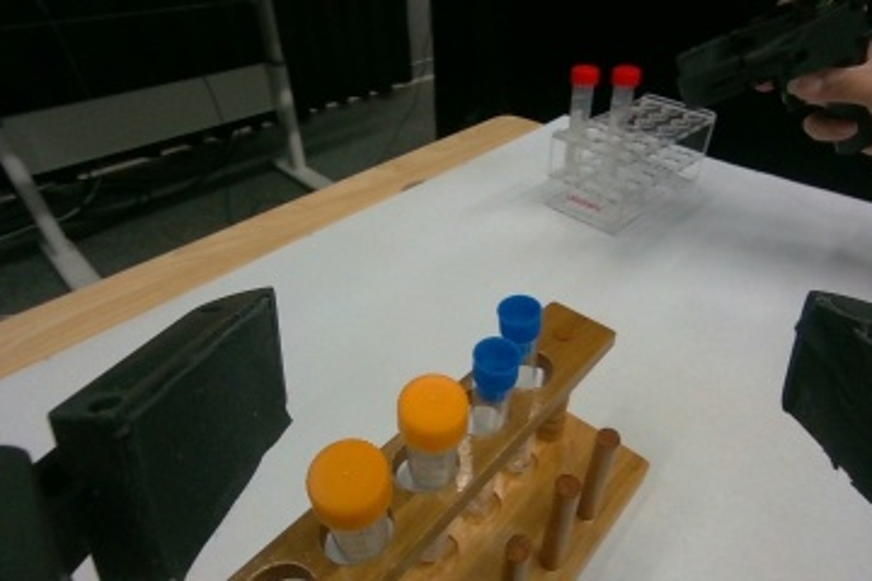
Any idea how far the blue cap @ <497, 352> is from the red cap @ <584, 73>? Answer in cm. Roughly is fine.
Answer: Roughly 33 cm.
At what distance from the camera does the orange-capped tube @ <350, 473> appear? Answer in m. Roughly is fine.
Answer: Roughly 0.13 m.
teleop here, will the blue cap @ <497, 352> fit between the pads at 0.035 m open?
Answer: Yes.
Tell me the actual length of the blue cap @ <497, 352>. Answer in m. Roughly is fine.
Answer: Roughly 0.02 m.
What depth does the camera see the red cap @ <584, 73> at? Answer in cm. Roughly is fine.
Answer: Roughly 42 cm.
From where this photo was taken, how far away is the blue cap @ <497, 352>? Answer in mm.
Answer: Roughly 176 mm.
